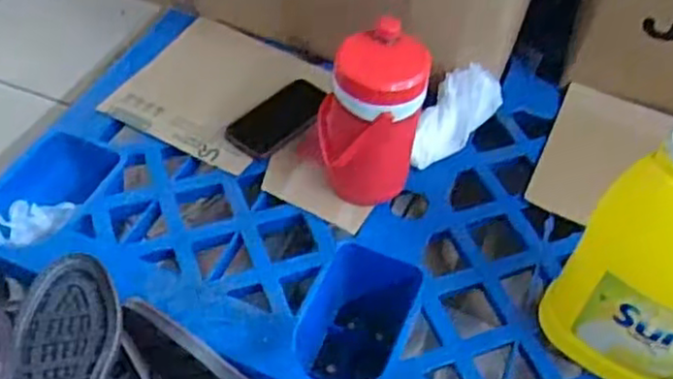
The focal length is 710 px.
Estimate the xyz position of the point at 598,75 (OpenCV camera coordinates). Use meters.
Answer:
(0.387, -0.169, 1.053)

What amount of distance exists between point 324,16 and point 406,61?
331 millimetres

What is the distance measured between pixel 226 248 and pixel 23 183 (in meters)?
0.295

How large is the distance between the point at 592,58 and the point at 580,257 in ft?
1.396

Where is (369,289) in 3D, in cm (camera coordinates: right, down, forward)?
(4.5, 13.3, 94.9)

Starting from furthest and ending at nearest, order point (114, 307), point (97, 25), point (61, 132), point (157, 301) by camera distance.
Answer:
point (97, 25) → point (61, 132) → point (157, 301) → point (114, 307)

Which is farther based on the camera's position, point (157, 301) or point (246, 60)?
point (246, 60)

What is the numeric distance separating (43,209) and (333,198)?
379 mm

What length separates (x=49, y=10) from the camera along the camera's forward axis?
4.523 ft

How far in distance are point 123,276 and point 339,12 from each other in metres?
0.507

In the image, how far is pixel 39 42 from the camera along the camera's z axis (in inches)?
51.27

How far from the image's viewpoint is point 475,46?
97.3 centimetres

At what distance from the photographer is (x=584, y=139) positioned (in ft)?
3.432

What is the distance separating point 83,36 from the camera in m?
1.338

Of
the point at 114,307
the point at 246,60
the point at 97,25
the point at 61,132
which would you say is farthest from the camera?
the point at 97,25

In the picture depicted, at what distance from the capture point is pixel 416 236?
3.159ft

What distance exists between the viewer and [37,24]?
1342mm

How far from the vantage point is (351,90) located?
2.637 ft

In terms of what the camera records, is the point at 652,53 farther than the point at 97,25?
No

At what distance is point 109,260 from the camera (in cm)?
83.8

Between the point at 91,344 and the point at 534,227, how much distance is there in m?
0.574

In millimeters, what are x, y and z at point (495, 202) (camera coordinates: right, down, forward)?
(211, 17, 949)

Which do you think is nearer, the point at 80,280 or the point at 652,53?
the point at 80,280
